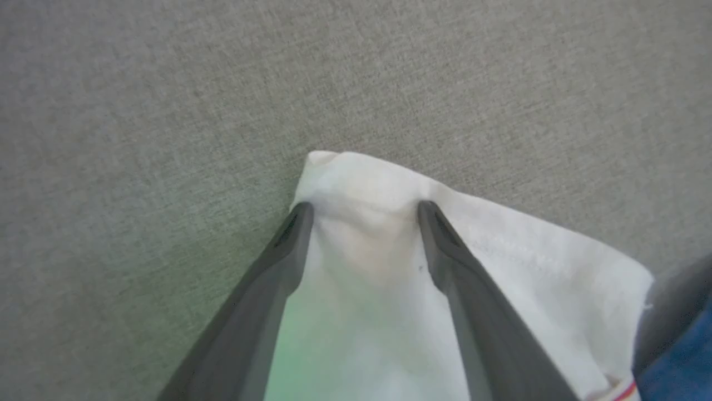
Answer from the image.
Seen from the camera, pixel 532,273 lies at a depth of 9.9 centimeters.
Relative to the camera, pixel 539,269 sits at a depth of 9.9 centimeters.
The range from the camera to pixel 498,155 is 9.4 centimeters.
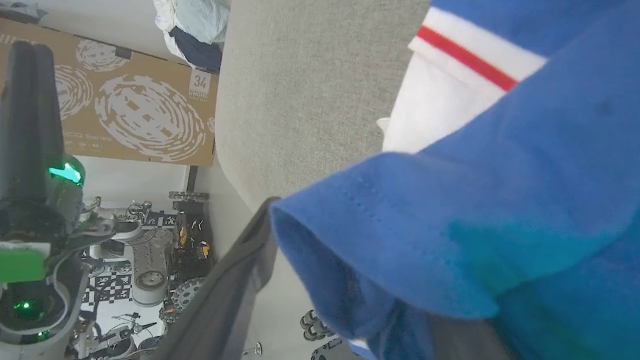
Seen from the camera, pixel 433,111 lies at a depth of 11.5 centimeters.
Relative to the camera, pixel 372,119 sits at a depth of 14.7 centimeters.
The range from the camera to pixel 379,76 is 14.4 centimeters.
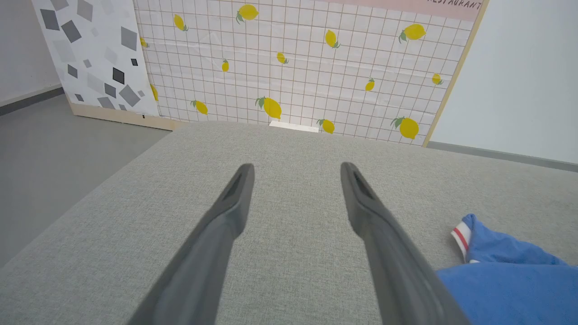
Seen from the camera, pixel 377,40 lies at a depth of 72.1 centimeters.
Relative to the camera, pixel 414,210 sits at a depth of 27.1 centimeters.
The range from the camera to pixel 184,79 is 90.4 centimeters.
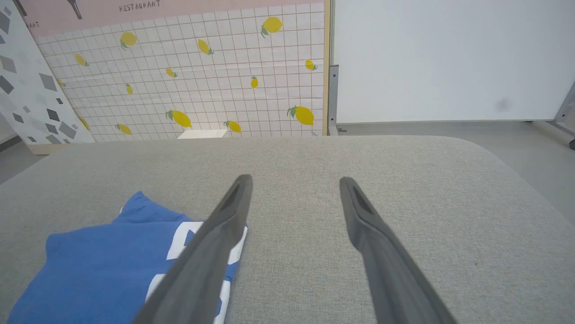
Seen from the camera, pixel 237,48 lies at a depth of 78.0 centimeters.
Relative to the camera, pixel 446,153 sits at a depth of 40.0 centimeters.
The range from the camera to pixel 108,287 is 22.3 centimeters.
